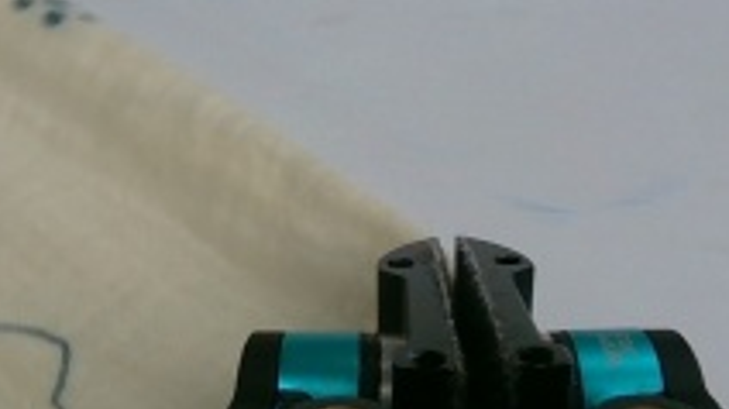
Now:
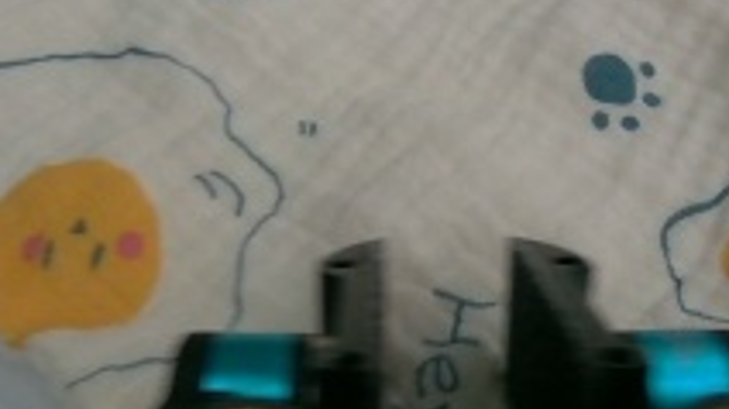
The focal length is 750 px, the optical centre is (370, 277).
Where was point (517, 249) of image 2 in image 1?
on the gripper
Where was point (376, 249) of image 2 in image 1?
moved
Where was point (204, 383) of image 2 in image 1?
on the gripper
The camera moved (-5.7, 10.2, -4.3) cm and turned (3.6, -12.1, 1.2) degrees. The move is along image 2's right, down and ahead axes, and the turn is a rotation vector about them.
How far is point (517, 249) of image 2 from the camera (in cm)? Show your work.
Match in image 1: it moves with the camera, so can't triangulate
Estimated depth ≈ 9.4 cm
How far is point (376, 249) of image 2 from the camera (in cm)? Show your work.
Match in image 1: it moved, so can't triangulate
Estimated depth ≈ 9.8 cm
